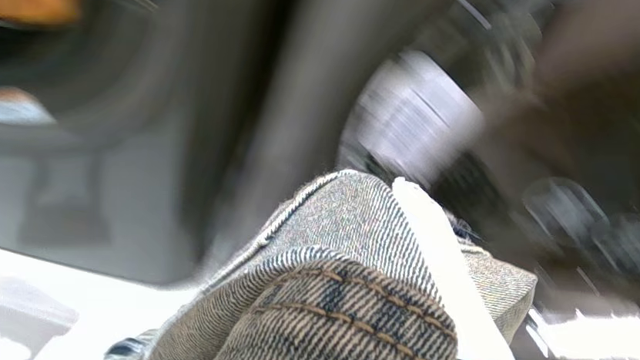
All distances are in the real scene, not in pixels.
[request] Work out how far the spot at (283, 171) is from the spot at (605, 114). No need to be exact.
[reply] 11 inches
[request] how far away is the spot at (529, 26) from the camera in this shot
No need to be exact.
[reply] 12 inches
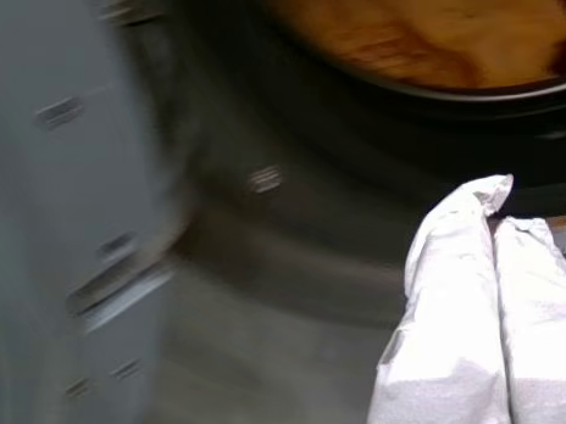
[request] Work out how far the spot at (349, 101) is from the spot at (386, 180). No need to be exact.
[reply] 2 inches
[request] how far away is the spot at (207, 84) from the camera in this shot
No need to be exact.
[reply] 14 inches
